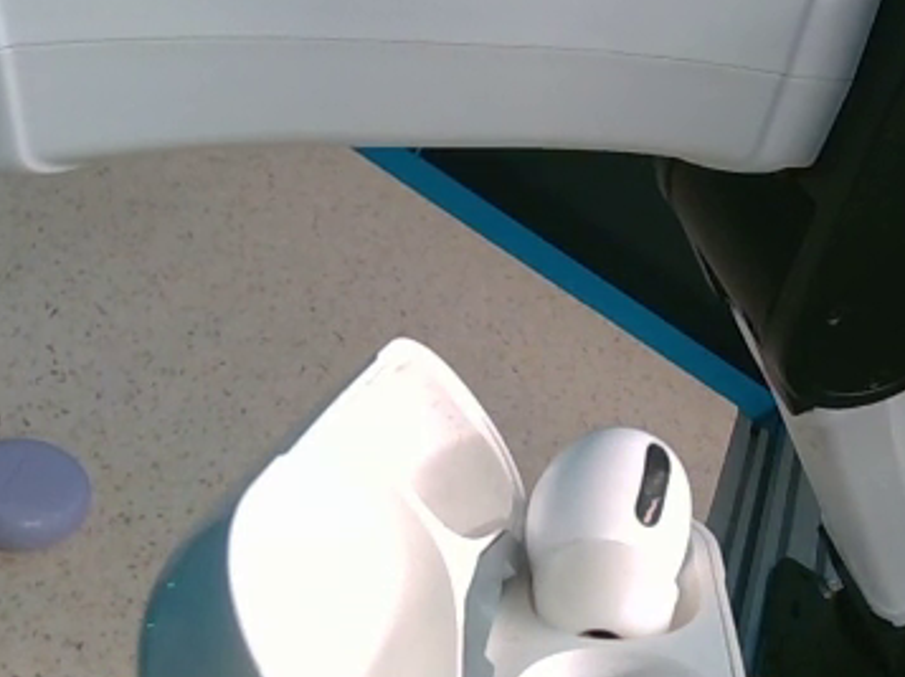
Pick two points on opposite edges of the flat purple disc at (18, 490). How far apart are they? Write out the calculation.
Real span ≈ 4.5 cm
Edge pixels: (9, 548), (27, 441)
Span in pixels = √((27 − 9)² + (548 − 441)²) = 109 px
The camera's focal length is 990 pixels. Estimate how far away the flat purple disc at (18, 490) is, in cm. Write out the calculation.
Distance from the camera = focal length × real span ÷ span in pixels = 990 × 4.5 ÷ 109 = 40.9 cm
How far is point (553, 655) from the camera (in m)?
0.079
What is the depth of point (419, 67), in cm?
18.9
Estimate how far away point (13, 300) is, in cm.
47.6
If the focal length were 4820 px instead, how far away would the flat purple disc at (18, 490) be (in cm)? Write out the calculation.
Distance from the camera = focal length × real span ÷ span in pixels = 4820 × 4.5 ÷ 109 = 199.0 cm
